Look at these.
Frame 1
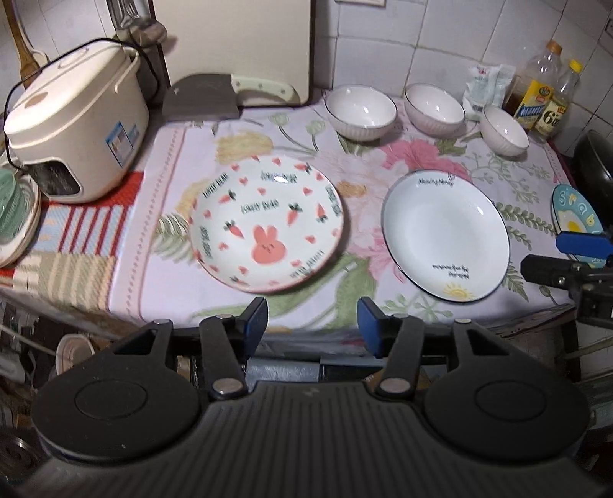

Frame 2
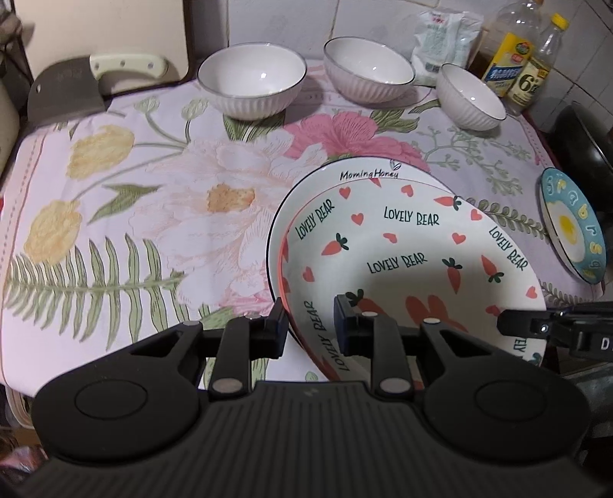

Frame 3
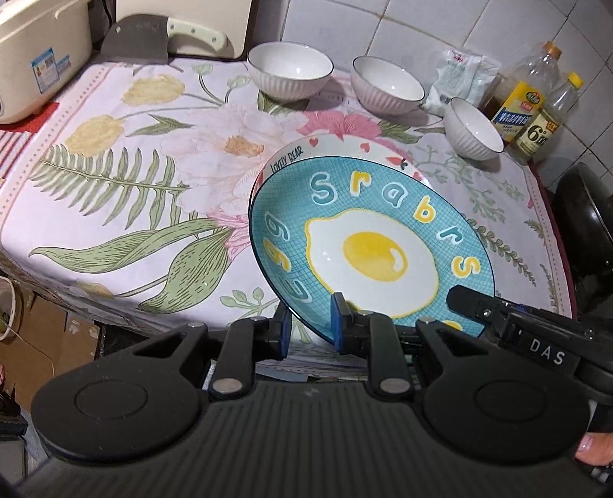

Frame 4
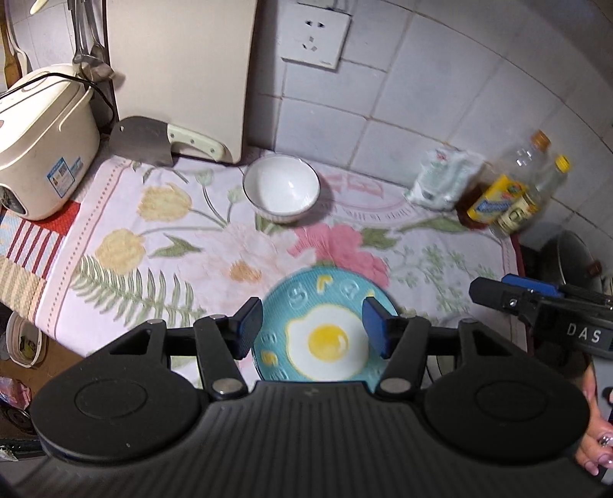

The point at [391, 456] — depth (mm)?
39 millimeters
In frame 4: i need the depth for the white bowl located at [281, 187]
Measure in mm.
476 millimeters
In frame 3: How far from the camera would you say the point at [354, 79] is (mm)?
364 millimeters
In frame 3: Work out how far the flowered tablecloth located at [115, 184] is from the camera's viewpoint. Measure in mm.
258 millimeters
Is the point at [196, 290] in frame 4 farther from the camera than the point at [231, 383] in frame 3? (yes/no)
yes
